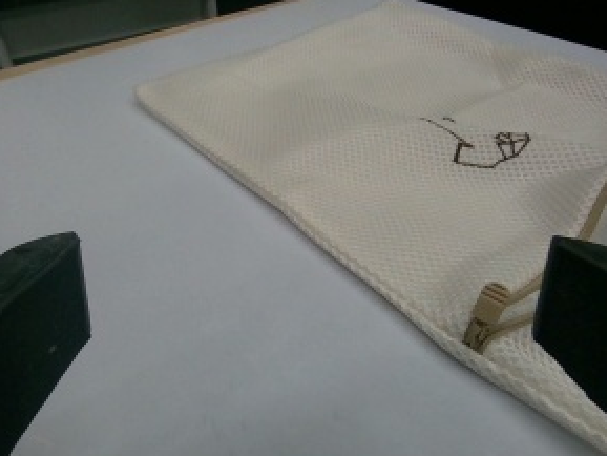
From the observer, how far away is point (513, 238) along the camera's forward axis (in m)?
0.244

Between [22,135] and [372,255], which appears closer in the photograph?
[372,255]

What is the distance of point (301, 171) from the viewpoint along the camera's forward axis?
28.0 centimetres

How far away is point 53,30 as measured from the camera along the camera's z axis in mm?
1408

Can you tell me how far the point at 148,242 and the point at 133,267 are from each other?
0.74 inches

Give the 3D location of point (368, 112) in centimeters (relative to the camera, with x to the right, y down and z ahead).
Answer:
(4.7, -8.5, 34.1)

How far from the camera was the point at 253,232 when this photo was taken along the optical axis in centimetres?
24.9

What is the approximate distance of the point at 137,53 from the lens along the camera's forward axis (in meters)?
0.426

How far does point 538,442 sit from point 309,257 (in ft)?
0.398

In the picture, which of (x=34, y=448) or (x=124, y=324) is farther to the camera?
(x=124, y=324)

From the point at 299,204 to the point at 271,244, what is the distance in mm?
29

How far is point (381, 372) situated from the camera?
0.620 ft

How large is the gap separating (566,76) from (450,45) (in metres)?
0.101

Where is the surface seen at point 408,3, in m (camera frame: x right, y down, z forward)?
(0.121, -0.262, 0.542)

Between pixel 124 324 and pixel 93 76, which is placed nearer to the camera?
pixel 124 324

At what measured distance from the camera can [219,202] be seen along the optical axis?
266 millimetres

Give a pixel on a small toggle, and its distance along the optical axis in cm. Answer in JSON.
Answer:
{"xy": [486, 316], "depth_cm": 18.8}

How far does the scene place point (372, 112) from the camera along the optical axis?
0.341m
